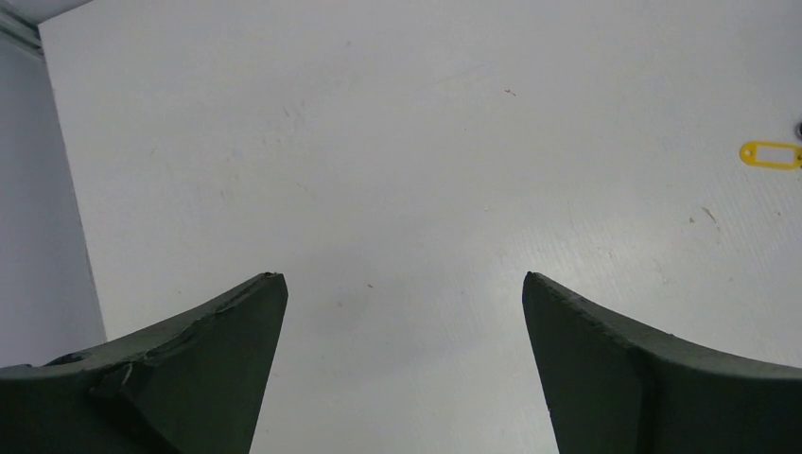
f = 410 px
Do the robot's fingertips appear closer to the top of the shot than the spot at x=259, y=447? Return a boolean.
true
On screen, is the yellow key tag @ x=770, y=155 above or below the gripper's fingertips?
above
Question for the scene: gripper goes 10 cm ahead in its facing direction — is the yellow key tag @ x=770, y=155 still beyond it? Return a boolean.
true
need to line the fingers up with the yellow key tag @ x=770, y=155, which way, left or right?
right
